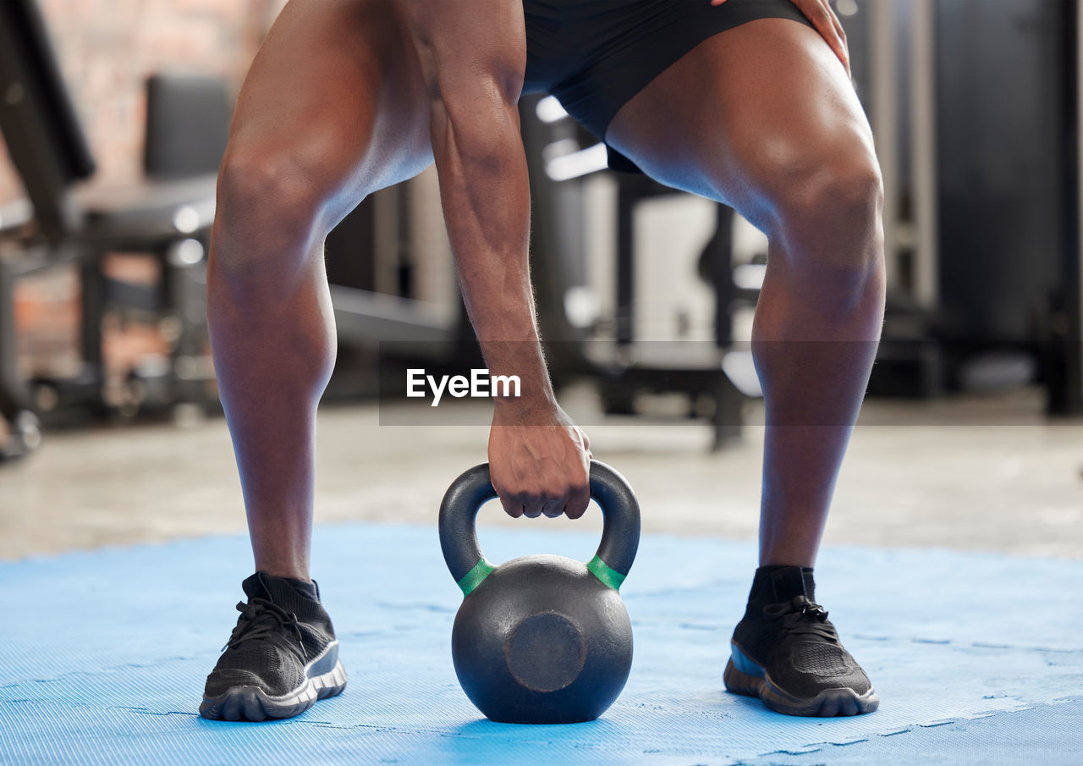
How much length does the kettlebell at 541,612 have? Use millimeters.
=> 270 millimeters
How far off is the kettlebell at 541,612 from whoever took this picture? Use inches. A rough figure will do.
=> 72 inches
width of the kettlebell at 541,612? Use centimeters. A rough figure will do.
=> 17 centimeters
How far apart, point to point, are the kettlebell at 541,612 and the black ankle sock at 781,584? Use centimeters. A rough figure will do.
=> 32 centimeters
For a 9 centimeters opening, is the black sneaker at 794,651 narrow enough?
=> no
